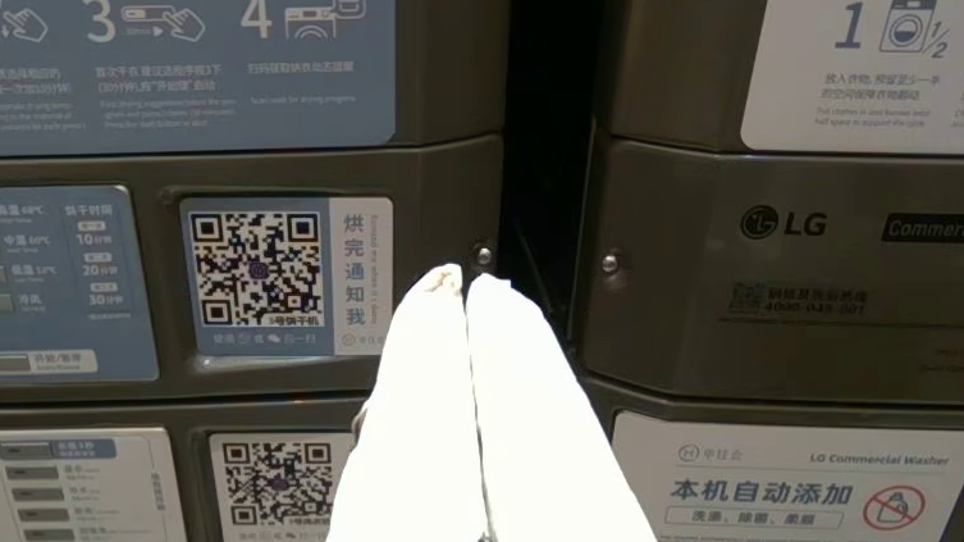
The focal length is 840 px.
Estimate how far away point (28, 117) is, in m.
0.365
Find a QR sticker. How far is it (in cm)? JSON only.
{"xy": [259, 247], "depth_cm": 40.8}
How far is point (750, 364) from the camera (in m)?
0.429
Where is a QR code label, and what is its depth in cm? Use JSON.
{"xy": [281, 465], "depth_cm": 47.7}
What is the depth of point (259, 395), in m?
0.452
